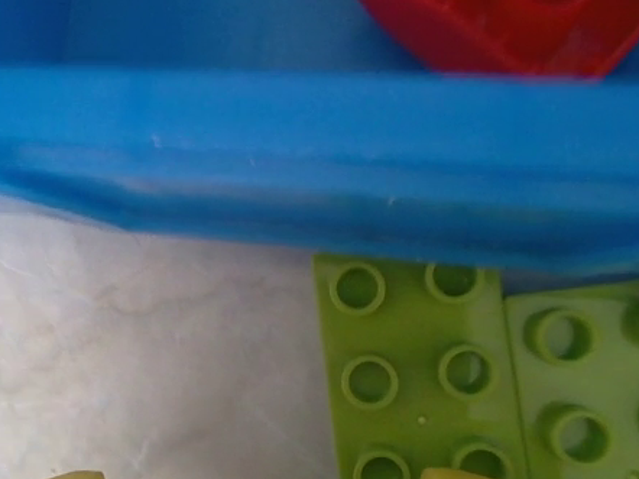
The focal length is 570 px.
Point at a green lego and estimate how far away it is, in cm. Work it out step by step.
Position in the image: (414, 333)
Edge pixels: (335, 434), (516, 412)
Size in pixels = sqrt((516 - 335)^2 + (434 - 412)^2) = 182 px
Physical size ≈ 3.1 cm
Depth = focal length * physical size / size in pixels = 570 * 3.1 / 182 = 9.7 cm
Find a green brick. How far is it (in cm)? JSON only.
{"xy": [616, 362], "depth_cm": 9.2}
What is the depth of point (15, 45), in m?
0.106
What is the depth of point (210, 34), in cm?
11.7
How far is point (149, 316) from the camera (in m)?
0.120
